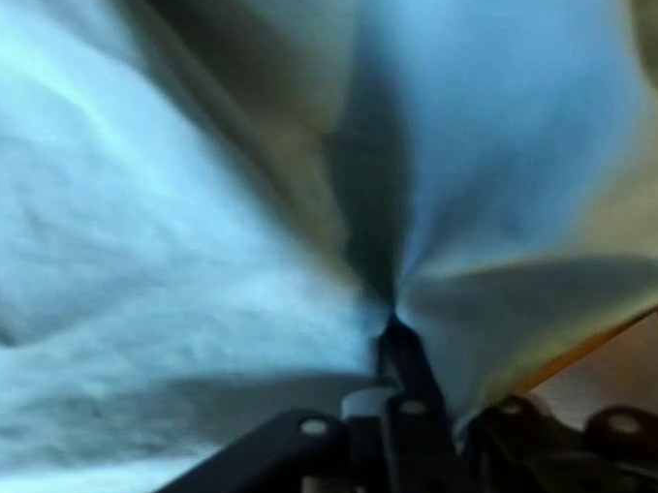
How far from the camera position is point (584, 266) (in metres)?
0.142

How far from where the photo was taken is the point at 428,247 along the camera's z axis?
15.4 centimetres

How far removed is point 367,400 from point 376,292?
0.111 feet

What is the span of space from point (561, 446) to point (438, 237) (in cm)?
5.4

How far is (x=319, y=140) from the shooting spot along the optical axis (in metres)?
0.167

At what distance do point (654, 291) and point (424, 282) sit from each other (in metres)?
0.044

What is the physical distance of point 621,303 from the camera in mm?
139

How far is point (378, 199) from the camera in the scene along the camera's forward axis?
0.163 m

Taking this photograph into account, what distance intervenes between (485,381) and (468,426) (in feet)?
0.039

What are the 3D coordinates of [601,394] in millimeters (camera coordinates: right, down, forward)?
(509, 279, 1347)

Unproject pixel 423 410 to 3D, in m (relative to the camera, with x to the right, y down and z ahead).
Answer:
(0.017, 0.029, 0.126)

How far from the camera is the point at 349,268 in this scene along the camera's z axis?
16.7 cm

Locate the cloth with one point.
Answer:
(9, 271)

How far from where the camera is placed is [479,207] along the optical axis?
0.151m

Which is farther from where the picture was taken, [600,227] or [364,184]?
[364,184]

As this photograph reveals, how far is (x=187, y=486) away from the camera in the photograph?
0.101 meters
